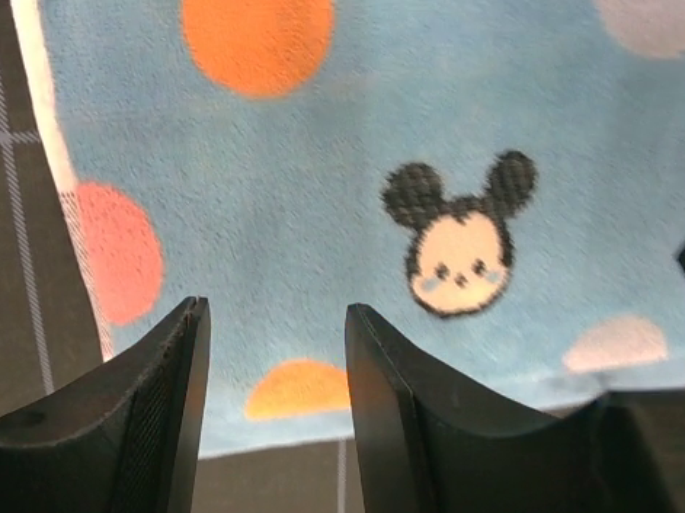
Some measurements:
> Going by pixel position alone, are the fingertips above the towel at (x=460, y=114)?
No
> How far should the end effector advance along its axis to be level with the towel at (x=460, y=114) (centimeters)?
6.6 cm
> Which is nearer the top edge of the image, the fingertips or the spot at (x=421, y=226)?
The spot at (x=421, y=226)
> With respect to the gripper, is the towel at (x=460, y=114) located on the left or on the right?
Right
